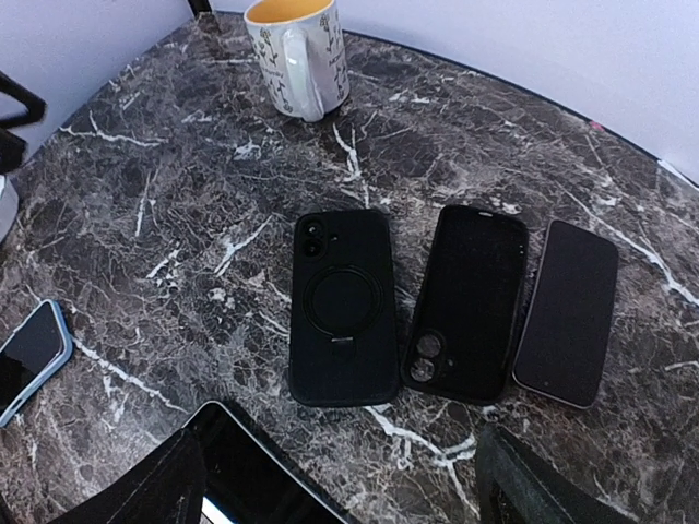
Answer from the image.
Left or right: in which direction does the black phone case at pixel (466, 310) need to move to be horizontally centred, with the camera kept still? Left
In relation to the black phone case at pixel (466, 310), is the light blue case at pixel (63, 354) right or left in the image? Left
